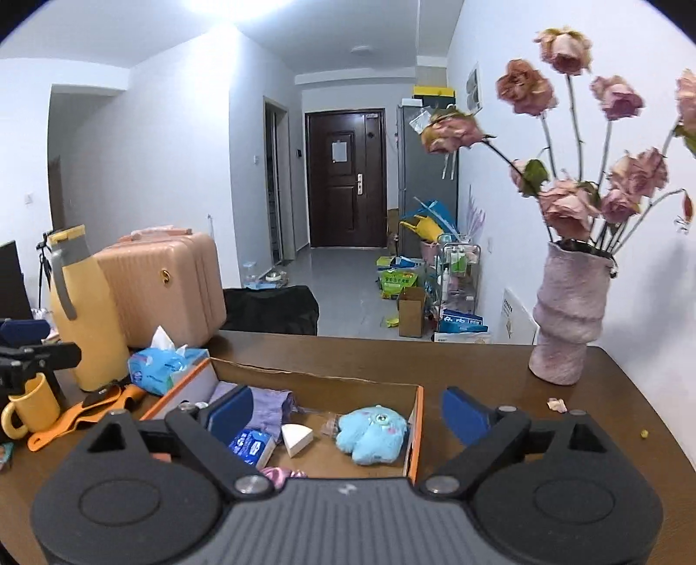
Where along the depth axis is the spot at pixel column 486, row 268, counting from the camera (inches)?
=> 68.9 inches.
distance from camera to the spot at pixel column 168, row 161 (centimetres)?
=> 243.2 centimetres.
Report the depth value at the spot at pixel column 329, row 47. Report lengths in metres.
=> 2.705 metres.
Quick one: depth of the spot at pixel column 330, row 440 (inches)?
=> 15.6 inches.
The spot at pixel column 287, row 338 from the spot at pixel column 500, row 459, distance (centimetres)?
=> 62.5 centimetres.
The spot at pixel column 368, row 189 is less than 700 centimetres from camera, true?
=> Yes.
